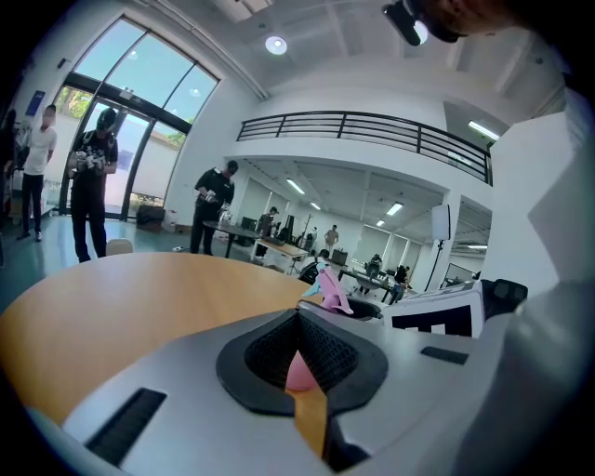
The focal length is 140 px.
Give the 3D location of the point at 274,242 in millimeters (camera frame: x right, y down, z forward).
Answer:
(-435, 32, 2639)

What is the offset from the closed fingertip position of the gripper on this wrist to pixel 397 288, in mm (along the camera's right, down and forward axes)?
(1272, 565, 1418)

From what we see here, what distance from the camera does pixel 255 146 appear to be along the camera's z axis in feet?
7.993

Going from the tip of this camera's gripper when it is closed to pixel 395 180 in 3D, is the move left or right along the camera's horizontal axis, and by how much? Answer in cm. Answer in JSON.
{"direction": "right", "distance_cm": 163.1}

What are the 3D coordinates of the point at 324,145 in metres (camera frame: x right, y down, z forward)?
(0.414, -1.446, 1.872)

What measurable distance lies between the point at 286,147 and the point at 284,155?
0.161 meters

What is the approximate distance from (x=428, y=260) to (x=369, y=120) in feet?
14.049

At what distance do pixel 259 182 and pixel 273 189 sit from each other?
0.483 meters

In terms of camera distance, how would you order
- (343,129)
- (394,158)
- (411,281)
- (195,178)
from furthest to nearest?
(411,281) → (195,178) → (343,129) → (394,158)

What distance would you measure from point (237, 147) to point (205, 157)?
73.3cm

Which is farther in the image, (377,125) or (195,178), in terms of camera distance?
(195,178)

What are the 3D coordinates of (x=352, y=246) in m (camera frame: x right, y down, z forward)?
(1.688, 0.193, 4.122)

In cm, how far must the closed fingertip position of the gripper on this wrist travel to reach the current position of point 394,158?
218.2

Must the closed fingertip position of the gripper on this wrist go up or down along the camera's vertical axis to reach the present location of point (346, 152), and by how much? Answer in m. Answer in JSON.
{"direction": "up", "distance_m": 1.298}

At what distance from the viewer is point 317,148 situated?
191.8cm

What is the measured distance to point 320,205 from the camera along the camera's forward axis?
441.1cm

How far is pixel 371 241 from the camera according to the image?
408.6cm

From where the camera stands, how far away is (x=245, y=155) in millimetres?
2548

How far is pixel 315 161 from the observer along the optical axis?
6.802 ft

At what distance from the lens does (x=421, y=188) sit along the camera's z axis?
177.5 cm

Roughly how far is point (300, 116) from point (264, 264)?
309.1 centimetres

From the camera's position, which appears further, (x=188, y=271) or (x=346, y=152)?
(x=346, y=152)

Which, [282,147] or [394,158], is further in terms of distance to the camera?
[282,147]

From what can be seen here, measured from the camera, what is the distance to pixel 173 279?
0.288 meters

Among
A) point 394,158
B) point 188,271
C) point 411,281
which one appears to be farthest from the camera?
point 411,281

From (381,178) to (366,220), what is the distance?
6.756 feet

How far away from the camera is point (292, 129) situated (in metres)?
2.270
